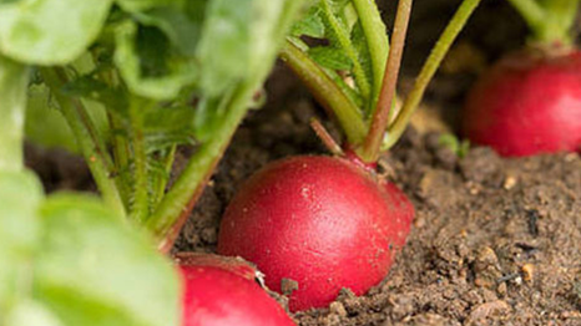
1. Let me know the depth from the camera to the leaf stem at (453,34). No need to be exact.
254 millimeters
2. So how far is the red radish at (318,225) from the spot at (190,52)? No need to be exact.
48 millimeters
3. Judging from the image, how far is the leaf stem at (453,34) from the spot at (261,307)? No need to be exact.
63 millimeters
